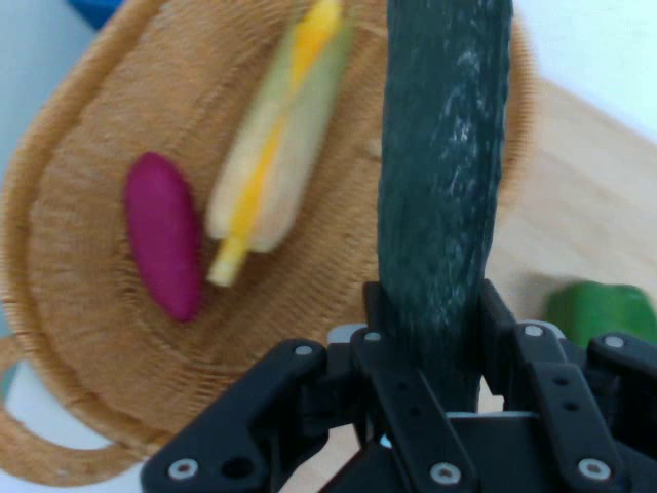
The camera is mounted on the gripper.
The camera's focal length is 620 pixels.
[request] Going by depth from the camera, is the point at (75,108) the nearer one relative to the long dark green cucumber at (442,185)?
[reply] No.
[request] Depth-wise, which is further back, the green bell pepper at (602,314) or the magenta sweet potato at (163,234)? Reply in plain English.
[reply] Between the green bell pepper at (602,314) and the magenta sweet potato at (163,234), the greater distance from the camera belongs to the magenta sweet potato.
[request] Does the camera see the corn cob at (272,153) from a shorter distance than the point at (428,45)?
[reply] No.
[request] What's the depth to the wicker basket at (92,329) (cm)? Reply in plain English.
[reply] The estimated depth of the wicker basket at (92,329) from the camera is 41.3 cm.
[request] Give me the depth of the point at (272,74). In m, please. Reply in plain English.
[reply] The distance from the camera to the point at (272,74) is 0.401 m.
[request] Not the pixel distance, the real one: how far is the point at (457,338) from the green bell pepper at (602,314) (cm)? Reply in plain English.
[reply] From the point at (457,338) to the green bell pepper at (602,314) it is 20.3 cm.
